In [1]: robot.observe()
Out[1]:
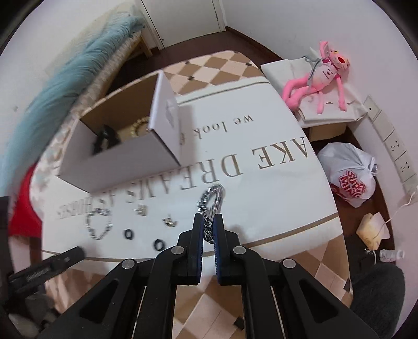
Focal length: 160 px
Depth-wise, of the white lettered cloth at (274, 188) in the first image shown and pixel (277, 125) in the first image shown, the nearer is the white lettered cloth at (274, 188) in the first image shown.
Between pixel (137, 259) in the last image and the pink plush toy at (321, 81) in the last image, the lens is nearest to pixel (137, 259) in the last image.
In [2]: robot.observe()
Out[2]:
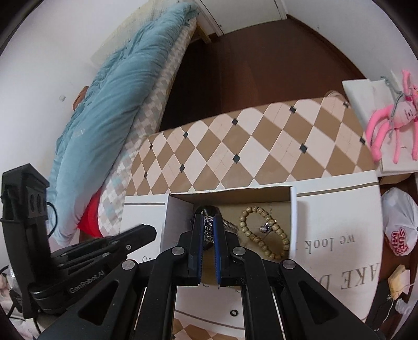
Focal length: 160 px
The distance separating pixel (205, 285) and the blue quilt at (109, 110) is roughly 52.6 cm.
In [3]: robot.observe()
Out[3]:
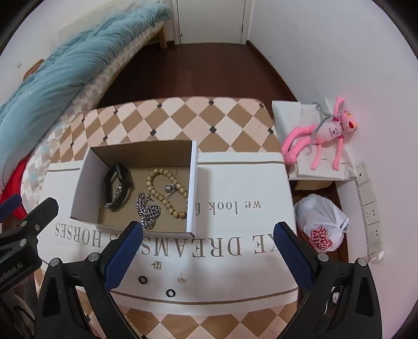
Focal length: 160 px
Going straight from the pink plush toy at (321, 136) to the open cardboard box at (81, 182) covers 81.4 cm.
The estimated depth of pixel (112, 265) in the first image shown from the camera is 15.9 cm.
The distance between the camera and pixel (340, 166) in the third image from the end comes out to 42.8 cm.
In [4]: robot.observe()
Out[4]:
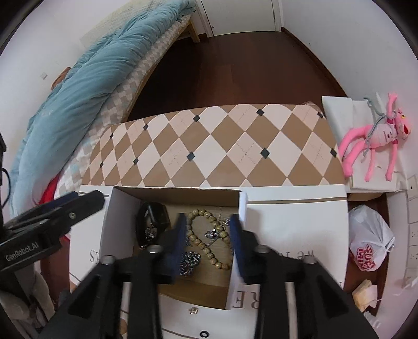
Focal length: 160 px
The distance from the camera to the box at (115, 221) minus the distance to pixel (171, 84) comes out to -94.9 cm.
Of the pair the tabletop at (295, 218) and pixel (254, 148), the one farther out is pixel (254, 148).
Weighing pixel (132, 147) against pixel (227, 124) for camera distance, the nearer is pixel (227, 124).
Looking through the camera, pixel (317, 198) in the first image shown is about 14.1 cm away.
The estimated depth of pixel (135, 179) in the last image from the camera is 28.4 cm.
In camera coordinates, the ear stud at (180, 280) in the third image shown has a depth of 19.5 cm.
